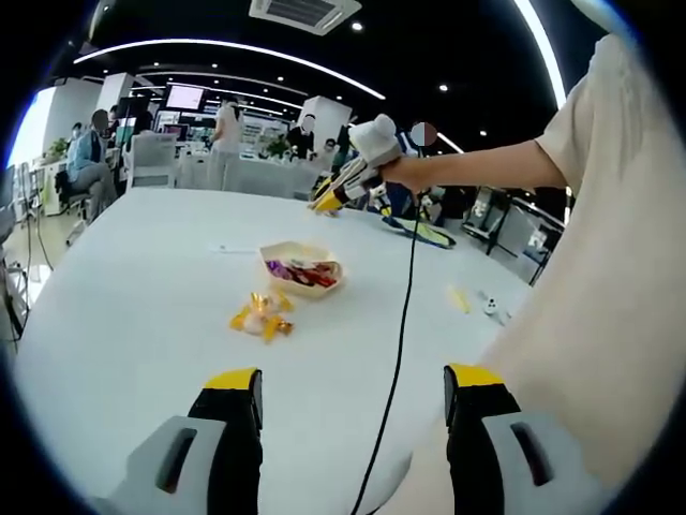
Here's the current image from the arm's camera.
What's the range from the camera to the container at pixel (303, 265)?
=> Roughly 53.8 cm from the viewpoint.
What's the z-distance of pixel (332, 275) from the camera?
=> Roughly 54.0 cm from the viewpoint.
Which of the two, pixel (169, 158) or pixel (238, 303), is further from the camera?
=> Pixel (169, 158) is further away.
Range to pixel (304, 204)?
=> 112.1 cm from the camera.
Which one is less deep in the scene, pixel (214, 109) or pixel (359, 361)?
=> Pixel (359, 361), I think.
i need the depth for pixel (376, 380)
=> Estimated at 32.1 cm.
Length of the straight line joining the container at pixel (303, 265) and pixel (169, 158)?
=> ~184.3 cm
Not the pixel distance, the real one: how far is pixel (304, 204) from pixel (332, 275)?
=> Around 69.4 cm.
